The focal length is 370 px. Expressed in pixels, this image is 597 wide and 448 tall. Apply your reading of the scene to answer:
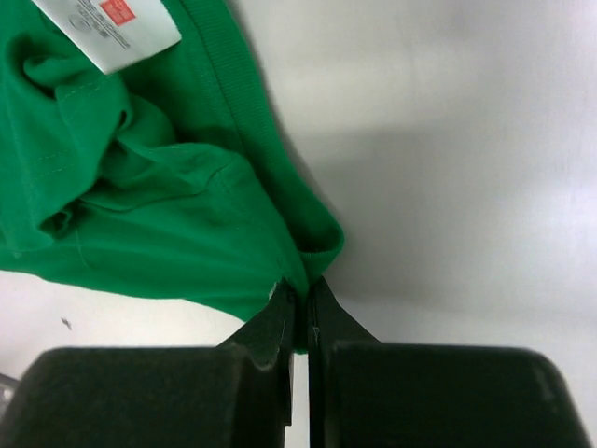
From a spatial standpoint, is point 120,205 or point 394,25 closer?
point 394,25

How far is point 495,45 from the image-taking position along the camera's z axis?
3.58 inches

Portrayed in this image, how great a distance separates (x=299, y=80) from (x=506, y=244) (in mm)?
82

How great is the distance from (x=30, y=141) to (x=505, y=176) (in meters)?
0.184

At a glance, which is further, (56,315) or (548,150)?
(56,315)

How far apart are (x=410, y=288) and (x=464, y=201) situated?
0.040 meters

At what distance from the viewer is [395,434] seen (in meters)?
0.030

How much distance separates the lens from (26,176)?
163mm

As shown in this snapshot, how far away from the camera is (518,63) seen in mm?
91

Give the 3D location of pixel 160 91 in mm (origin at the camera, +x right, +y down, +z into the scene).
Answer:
(-52, -49, 133)

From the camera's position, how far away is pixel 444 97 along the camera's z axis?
0.332ft

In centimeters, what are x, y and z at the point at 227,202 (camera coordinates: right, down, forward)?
(-2.8, -0.9, 13.6)

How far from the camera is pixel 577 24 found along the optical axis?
8.3 centimetres

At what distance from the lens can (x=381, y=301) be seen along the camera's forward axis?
5.66 inches

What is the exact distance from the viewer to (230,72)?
12.1cm

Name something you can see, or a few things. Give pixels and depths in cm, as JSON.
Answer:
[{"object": "white neck label", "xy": [112, 23], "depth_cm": 11.5}]

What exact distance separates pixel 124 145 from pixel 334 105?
82 mm
